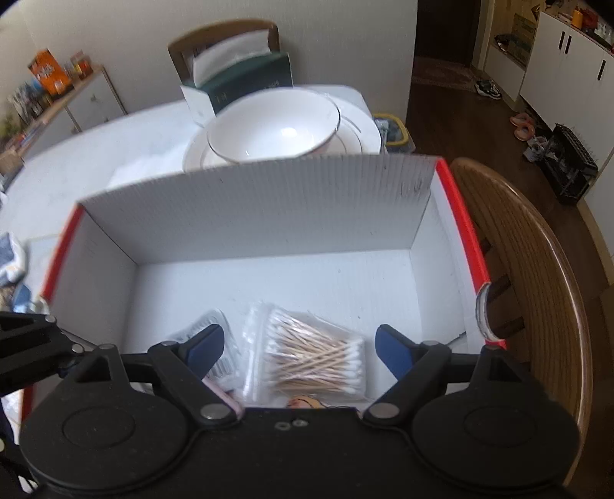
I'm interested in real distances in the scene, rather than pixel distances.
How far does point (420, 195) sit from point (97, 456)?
21.1cm

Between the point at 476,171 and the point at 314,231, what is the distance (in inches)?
8.22

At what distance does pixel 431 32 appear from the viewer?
1.73m

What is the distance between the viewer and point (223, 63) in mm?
320

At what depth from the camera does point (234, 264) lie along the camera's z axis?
25.8cm

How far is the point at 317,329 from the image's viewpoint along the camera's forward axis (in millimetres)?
206

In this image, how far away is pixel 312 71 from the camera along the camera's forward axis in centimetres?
94.5

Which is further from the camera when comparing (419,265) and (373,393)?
(419,265)

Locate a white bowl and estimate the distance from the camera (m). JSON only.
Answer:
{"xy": [274, 127], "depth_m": 0.255}

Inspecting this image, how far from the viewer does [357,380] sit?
17.8 centimetres

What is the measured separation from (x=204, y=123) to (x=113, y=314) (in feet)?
0.98

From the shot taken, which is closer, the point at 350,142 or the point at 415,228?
the point at 415,228

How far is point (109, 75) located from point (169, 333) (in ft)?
4.34

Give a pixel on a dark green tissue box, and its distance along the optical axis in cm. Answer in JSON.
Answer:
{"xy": [238, 81], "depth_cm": 32.4}

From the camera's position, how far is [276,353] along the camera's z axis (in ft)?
0.65

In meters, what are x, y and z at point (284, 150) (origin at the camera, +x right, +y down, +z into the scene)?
(-0.015, -0.102, 0.248)

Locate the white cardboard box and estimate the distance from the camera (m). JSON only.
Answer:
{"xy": [246, 215], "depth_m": 0.209}

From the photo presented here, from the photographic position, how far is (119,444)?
37 mm

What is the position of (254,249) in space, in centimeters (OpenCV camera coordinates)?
(-4.0, -1.1, 24.8)

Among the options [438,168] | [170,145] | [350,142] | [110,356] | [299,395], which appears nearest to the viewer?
[110,356]
